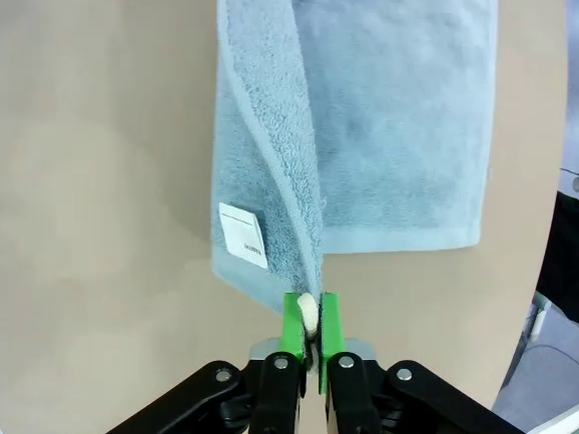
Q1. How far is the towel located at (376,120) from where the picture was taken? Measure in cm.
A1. 24.5 cm.

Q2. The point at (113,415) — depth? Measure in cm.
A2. 27.2 cm.

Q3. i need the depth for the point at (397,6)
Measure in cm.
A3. 22.6 cm.

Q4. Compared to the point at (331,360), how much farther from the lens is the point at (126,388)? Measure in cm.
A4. 16.1 cm.

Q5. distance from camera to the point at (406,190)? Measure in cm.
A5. 26.2 cm.

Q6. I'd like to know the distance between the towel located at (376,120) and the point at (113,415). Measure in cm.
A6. 33.7 cm.

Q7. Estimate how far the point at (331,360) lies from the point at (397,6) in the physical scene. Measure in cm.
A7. 24.0 cm.

